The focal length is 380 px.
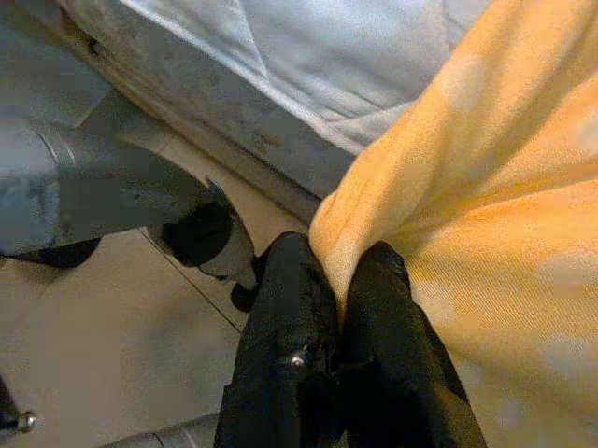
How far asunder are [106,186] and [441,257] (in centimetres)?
33.1

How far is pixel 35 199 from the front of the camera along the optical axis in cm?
26.2

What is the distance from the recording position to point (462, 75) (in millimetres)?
71

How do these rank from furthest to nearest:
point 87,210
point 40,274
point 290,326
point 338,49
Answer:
point 40,274 > point 87,210 > point 338,49 > point 290,326

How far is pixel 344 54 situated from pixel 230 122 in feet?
1.08

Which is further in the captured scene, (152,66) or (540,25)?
(152,66)

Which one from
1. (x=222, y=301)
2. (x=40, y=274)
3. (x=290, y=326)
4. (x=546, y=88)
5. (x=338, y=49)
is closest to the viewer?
(x=290, y=326)

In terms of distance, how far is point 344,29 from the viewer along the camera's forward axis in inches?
7.58

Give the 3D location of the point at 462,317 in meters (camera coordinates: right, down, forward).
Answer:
(0.039, 0.023, 0.091)

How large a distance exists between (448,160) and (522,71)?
0.02 metres

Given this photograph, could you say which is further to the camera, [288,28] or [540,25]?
[288,28]

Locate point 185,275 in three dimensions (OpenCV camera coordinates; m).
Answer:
(-0.237, 0.116, 0.801)

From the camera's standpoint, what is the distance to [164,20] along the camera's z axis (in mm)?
334

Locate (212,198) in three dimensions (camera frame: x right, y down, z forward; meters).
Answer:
(-0.101, -0.026, 0.449)

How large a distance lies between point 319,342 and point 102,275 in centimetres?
94.9

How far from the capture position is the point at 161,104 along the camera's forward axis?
0.62 m

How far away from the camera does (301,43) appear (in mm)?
222

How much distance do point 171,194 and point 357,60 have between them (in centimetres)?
24.5

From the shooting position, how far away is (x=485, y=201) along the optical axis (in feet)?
0.31

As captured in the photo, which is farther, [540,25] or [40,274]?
[40,274]

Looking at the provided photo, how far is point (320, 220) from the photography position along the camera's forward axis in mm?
77

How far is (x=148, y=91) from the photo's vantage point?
2.020ft

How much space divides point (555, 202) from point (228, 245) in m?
0.40
